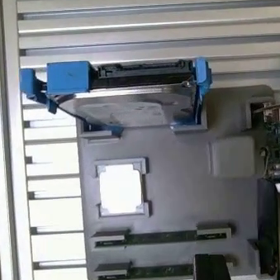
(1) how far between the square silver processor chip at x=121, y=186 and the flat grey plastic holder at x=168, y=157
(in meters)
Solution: 0.059 m
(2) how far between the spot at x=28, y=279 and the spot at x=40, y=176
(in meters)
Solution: 0.117 m
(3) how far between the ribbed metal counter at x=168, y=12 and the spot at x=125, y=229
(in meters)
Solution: 0.245 m
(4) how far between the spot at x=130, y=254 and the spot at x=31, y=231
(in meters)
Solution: 0.118 m
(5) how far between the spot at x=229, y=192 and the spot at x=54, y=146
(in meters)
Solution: 0.201 m
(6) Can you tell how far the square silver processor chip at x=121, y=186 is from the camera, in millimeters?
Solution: 345 mm
